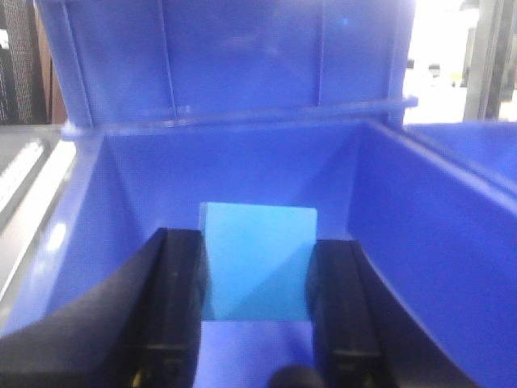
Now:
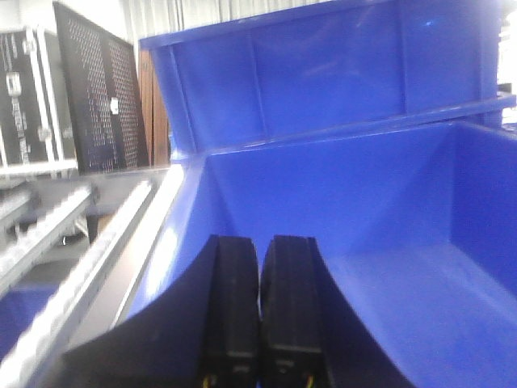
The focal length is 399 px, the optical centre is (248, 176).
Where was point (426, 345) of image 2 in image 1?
hidden
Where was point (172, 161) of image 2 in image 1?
[63, 136]
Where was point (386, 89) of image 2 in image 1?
[302, 78]
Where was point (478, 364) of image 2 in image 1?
hidden
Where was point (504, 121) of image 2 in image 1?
[405, 121]
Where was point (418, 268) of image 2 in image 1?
hidden
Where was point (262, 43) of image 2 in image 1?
[174, 10]
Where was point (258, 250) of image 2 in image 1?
hidden
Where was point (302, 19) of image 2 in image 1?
out of view
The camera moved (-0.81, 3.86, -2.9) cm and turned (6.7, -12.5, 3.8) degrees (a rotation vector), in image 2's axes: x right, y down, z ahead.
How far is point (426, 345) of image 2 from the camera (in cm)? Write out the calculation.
In image 1: hidden, so can't triangulate
Depth by eye ~ 38.0 cm
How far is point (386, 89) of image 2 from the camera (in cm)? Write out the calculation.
In image 1: (302, 78)
Lens distortion: small
Without the rotation = (302, 78) rotated by (-6.7, 12.5, -3.8) degrees = (387, 116)
Parallax in y = 116 - 89 = 27 px
Pixels from centre = 116 - 176 = -60 px
Depth = (focal length * move down - pixels from centre * move ahead) / parallax = (399 * 3.86 - (-60) * (-2.9)) / 27 = (1540.14 - 174) / 27 = 1366.14 / 27 = 50.6 cm
